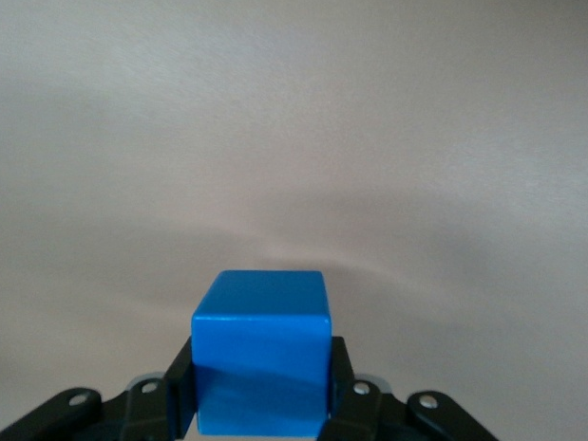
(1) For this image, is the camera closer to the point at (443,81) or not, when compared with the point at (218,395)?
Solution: no
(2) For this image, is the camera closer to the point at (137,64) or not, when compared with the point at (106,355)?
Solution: yes
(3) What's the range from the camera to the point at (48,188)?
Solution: Somewhere near 0.225 meters.
